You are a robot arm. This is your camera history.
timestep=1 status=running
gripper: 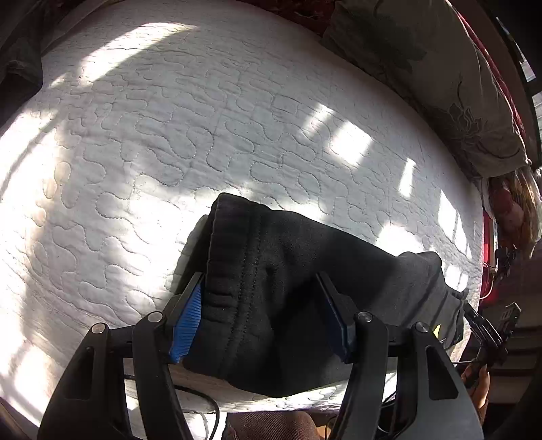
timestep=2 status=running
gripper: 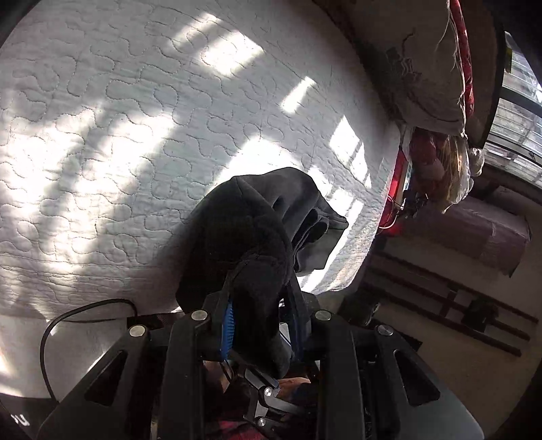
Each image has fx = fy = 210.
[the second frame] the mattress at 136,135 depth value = 0.139 m
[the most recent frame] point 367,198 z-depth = 0.510 m
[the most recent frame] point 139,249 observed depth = 0.171 m
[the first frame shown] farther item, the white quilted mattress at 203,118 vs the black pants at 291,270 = the white quilted mattress
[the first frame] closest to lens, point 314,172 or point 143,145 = point 143,145
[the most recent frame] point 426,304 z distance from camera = 1.689 m
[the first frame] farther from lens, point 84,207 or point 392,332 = point 84,207
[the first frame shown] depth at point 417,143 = 0.261 m
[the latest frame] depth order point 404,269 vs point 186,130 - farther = point 404,269
